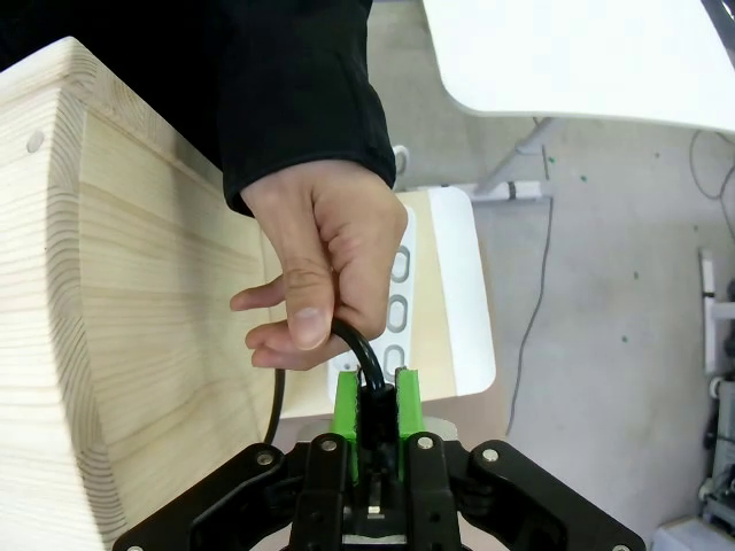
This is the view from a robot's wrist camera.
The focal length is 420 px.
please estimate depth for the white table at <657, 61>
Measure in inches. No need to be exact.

19 inches

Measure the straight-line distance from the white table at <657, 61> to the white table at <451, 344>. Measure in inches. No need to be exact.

22 inches

